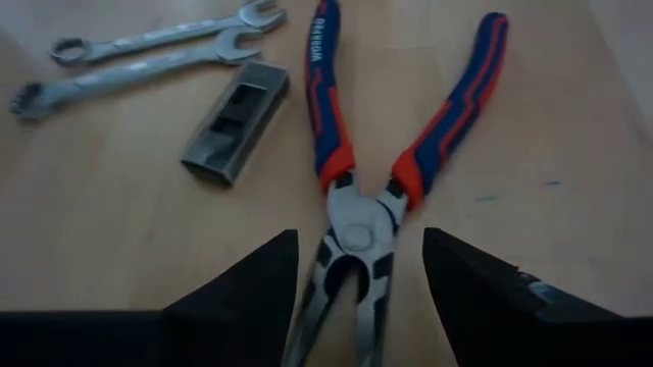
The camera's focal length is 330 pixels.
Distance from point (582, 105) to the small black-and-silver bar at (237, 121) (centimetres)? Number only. 16.2
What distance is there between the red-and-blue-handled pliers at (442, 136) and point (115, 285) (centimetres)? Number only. 14.5
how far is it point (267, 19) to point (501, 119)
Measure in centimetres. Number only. 14.3
